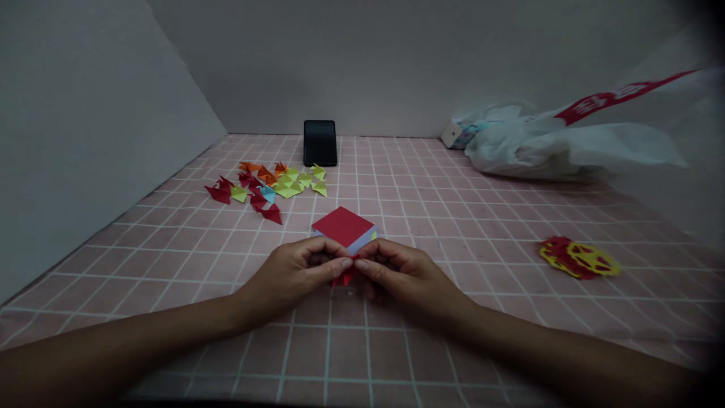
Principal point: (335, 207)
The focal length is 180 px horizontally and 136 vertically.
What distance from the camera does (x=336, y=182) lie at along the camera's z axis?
371mm

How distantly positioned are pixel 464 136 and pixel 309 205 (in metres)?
0.441

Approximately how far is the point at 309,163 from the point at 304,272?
326mm

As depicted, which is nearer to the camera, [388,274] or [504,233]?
[388,274]

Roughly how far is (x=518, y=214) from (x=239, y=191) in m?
0.517

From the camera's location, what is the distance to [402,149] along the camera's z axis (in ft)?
1.554

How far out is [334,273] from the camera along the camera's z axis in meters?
0.173

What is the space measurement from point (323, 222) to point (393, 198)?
0.151m

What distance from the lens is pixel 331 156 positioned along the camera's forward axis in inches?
16.22

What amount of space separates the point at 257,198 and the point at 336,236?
0.580 ft

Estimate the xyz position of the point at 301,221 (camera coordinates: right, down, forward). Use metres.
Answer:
(-0.056, 0.031, 0.294)

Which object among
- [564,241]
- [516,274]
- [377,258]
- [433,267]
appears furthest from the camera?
[564,241]

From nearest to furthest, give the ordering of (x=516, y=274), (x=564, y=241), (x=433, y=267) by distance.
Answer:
(x=433, y=267) < (x=516, y=274) < (x=564, y=241)

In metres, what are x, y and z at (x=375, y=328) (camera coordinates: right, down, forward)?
(0.044, 0.172, 0.189)

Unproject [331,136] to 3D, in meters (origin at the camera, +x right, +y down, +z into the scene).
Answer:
(-0.009, -0.230, 0.429)

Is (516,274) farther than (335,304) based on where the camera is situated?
Yes

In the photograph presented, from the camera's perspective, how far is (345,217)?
0.935 ft

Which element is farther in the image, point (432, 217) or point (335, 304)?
point (432, 217)

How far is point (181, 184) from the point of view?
0.359 metres

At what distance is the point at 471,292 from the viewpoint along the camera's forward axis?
218mm

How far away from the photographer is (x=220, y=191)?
1.073 feet

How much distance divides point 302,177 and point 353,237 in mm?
205

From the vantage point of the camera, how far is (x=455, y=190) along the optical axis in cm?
35.4
